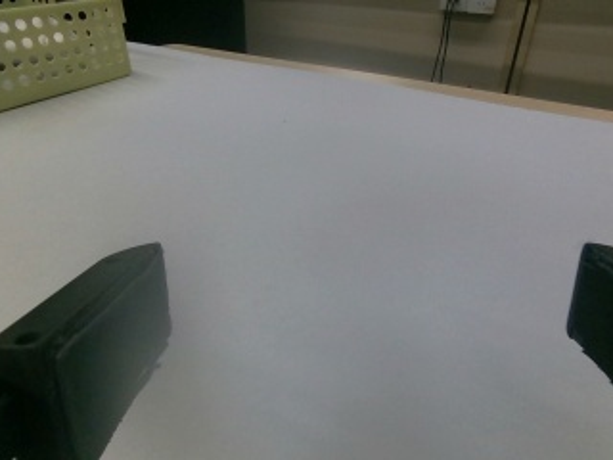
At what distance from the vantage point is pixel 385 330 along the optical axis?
6.85 inches

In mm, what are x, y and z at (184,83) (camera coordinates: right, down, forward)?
(-133, -161, 462)

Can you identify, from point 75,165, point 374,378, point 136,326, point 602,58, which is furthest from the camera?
point 602,58

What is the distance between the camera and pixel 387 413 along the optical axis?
0.474 feet

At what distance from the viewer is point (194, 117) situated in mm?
377

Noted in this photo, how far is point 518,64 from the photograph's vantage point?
1.301 m

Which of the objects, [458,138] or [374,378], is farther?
[458,138]

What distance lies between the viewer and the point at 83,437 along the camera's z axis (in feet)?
0.204

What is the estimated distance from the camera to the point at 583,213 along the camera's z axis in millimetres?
236

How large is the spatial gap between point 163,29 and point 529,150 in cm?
113.3

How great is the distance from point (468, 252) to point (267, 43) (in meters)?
1.661

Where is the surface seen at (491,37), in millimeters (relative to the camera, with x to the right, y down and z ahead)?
(592, -616, 1292)

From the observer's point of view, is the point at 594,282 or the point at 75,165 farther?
the point at 75,165

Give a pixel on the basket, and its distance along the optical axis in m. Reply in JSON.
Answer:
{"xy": [20, 52], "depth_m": 0.399}

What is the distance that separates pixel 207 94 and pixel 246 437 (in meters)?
0.364

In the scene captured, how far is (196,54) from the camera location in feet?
1.838

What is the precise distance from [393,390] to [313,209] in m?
0.125

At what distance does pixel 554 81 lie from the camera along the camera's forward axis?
128.1 centimetres
